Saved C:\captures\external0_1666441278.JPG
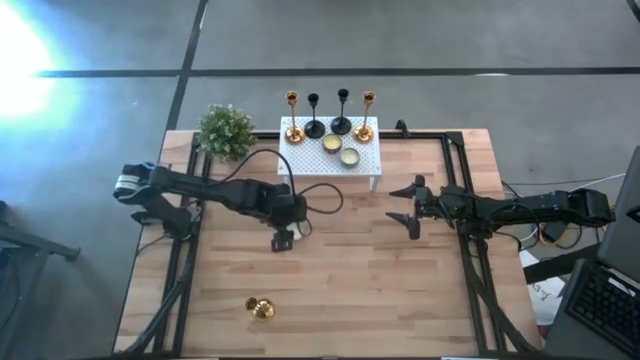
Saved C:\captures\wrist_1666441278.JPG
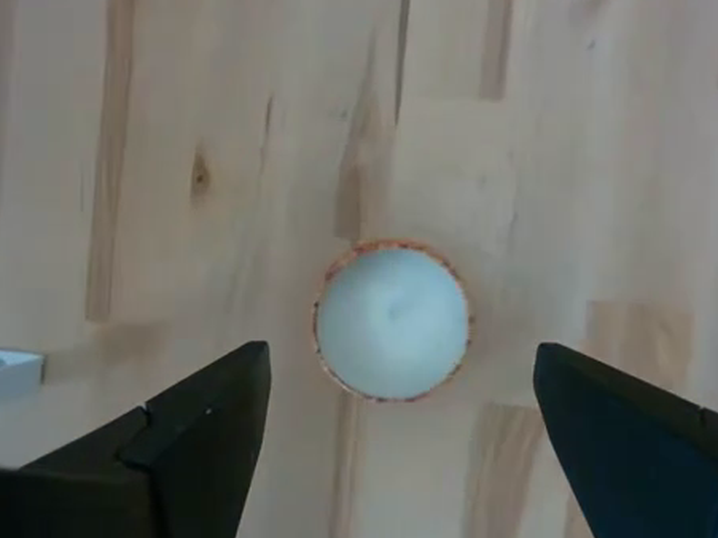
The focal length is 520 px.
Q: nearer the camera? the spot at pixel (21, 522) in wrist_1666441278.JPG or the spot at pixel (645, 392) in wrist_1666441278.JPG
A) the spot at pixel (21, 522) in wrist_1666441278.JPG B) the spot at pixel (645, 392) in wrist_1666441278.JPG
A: A)
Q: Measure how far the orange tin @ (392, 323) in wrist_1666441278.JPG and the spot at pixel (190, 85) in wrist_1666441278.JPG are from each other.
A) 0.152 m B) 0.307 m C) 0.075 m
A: A)
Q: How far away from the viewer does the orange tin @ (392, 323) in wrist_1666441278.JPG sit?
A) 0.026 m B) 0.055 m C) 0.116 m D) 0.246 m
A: D)
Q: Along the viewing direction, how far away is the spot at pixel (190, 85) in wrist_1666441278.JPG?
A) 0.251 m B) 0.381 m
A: A)
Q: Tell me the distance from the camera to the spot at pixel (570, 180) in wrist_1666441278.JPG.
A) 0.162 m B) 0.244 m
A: B)
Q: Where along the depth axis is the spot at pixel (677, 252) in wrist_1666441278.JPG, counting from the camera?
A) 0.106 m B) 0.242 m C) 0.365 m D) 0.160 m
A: B)
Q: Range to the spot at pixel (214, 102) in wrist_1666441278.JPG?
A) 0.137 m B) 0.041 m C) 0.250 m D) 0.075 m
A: C)
